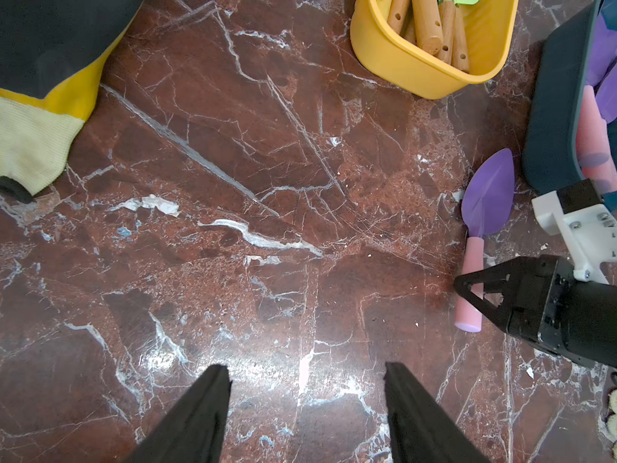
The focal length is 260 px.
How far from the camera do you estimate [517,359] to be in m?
0.348

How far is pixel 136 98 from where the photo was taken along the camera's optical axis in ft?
0.758

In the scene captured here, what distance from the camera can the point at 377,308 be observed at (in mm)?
292

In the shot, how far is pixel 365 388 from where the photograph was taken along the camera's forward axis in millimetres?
286

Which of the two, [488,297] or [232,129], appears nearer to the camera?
[232,129]

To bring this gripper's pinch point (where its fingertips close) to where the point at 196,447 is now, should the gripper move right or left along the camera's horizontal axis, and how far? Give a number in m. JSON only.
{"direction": "left", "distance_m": 0.031}

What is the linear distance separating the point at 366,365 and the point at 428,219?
6.84 inches

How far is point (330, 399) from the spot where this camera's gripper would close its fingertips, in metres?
0.215

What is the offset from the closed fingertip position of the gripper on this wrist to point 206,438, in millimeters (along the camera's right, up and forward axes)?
(-30, -9, -16)

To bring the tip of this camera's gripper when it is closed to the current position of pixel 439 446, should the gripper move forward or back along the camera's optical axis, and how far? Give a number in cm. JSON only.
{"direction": "back", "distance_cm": 3.6}

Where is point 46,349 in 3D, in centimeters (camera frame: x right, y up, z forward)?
(-21.5, -9.1, 21.0)

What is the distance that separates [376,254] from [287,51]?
22.4 cm

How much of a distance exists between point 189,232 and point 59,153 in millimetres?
116

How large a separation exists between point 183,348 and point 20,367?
0.396ft

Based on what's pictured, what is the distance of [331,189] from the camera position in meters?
0.279

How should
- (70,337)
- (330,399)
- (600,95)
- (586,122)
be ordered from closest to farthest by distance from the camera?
(70,337) < (330,399) < (586,122) < (600,95)

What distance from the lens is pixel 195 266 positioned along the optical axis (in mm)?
242

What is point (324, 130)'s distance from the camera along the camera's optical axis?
0.279 m

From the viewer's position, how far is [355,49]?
11.01 inches

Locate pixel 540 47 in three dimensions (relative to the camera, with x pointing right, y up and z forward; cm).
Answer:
(33.2, 24.6, 37.3)

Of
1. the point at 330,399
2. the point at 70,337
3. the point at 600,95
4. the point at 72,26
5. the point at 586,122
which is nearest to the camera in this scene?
the point at 72,26

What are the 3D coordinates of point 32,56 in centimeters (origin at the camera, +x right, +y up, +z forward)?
(-20.8, 12.4, 19.3)

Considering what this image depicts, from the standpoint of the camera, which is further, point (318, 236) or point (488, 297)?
point (488, 297)

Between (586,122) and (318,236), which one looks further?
(586,122)

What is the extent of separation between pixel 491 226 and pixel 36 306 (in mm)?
475

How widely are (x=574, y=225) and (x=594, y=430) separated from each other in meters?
0.372

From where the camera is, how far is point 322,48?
28.1 cm
